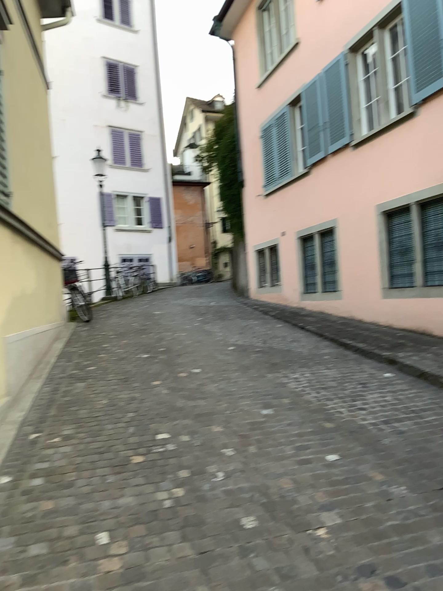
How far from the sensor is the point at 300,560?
2215mm

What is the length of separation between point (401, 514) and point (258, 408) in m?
1.72

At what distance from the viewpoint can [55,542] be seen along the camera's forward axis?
237cm

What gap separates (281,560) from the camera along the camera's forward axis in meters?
2.21

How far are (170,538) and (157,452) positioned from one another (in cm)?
97

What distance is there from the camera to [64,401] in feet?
14.2

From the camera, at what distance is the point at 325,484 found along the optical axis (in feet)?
9.41

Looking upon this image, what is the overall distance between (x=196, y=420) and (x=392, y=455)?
1.48 m

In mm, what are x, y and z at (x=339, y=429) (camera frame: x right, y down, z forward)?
(867, 1007, 3670)

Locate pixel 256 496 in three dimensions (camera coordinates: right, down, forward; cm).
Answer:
(19, 113, 276)

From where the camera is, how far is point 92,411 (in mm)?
4133

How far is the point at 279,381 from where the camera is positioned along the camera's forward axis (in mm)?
4957

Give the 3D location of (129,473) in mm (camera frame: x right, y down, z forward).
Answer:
(-574, 1105, 3043)

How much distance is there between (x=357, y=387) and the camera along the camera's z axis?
466 cm

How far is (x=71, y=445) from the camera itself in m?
3.45
